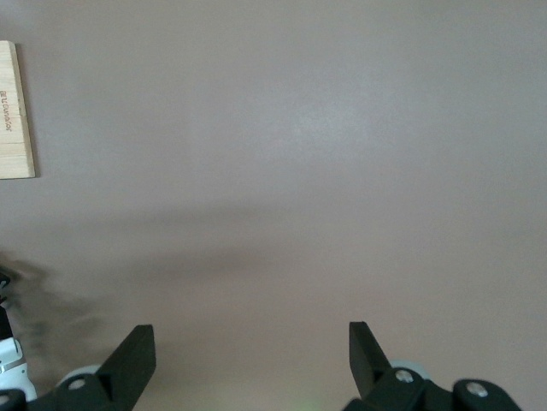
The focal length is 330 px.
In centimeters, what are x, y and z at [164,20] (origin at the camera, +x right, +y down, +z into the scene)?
(-20.0, -33.4, 59.0)

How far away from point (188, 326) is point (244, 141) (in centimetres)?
38.4

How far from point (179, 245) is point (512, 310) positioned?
2.239 ft

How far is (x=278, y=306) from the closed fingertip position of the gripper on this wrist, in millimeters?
516

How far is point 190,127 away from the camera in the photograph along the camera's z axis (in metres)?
0.615

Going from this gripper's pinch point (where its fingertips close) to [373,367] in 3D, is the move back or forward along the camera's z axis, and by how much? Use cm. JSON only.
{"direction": "back", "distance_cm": 4.8}

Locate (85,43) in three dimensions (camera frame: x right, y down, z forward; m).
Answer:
(-0.345, -0.296, 0.594)

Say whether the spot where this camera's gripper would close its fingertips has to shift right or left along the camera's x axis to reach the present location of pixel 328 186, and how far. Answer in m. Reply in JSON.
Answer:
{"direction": "right", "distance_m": 0.112}

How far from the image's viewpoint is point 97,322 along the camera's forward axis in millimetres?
662

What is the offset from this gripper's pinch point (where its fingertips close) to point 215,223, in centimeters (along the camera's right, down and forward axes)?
(-10.4, -2.7, 47.5)

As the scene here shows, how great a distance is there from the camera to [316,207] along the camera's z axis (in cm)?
63.6

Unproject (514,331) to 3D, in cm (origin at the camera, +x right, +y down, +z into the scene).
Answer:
(49.0, 25.6, 67.3)

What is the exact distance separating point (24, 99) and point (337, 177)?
0.596 meters

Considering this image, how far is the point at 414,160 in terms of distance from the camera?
0.627m

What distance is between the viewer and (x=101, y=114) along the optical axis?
24.02 inches

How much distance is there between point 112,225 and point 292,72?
0.449 metres

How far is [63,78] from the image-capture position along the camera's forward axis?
23.66 inches

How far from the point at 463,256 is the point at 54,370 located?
2.825 ft

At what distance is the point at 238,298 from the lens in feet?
2.159

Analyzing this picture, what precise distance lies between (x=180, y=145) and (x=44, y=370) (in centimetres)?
54.0

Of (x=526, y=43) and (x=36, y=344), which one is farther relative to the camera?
(x=36, y=344)

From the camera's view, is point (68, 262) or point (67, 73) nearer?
point (67, 73)

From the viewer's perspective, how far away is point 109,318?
2.168 feet

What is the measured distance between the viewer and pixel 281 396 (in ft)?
2.249
